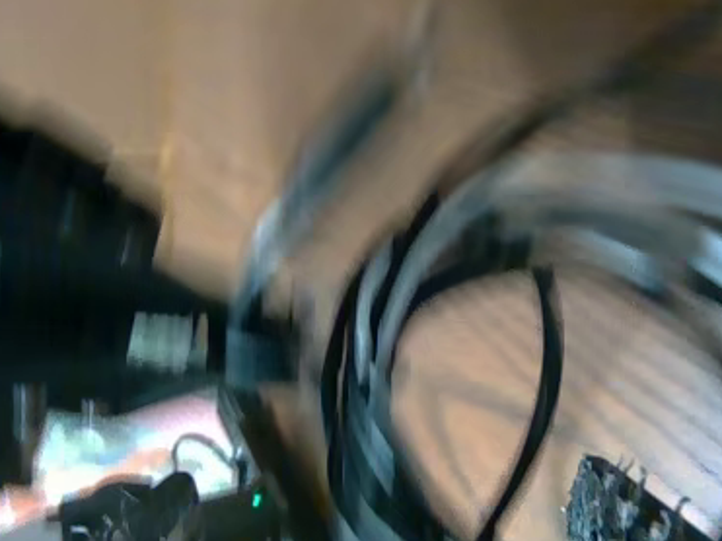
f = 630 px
pixel (592, 78) depth value: 8 inches
pixel (450, 337) depth value: 11 inches
pixel (45, 345) depth value: 5 inches
